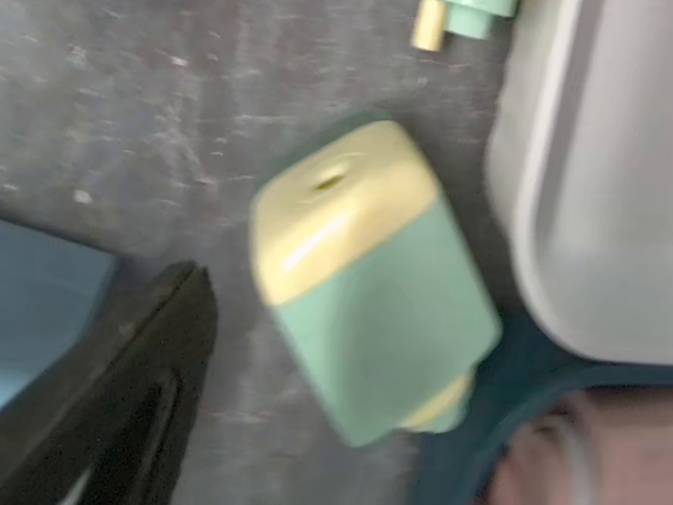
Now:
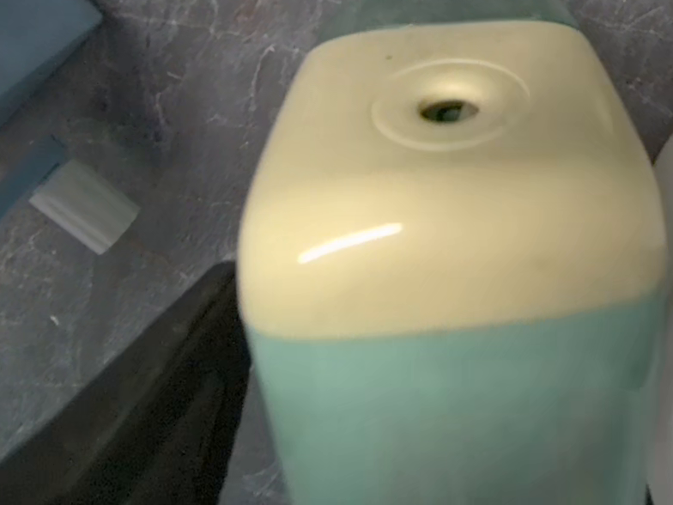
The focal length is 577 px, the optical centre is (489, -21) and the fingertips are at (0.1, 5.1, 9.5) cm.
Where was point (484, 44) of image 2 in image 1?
[340, 148]
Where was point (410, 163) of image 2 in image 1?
[323, 211]
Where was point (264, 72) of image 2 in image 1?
[227, 240]
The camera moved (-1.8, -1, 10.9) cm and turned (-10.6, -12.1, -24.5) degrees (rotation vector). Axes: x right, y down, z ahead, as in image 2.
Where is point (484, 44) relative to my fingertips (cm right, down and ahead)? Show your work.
In image 1: (340, 148)
Lens distortion: small, but non-square pixels can throw off triangulation
Depth by eye ~ 10.0 cm
Right of the camera = (x - centre x) * depth / focal length = (484 - 489) * 10.0 / 577 = -0.1 cm
Down from the camera = (y - centre y) * depth / focal length = (44 - (-21)) * 10.0 / 577 = 1.1 cm
From the fingertips = (right, down, depth) - fingertips = (-0.1, 1.1, 10.0) - (0.1, 5.1, 9.5) = (-0.2, -4.0, 0.5) cm
Is that point where the fingertips would close? no
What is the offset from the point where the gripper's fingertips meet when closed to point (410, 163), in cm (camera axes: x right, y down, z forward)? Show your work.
In image 1: (323, 211)
Lens distortion: small, but non-square pixels can throw off triangulation
Depth by eye ~ 7.5 cm
Right of the camera ~ -1.0 cm
Down from the camera ~ 2.2 cm
From the fingertips = (right, down, depth) - fingertips = (-1.0, 2.2, 7.5) - (0.1, 5.1, 9.5) = (-1.1, -2.9, -2.0) cm
Is that point where the fingertips would close? no
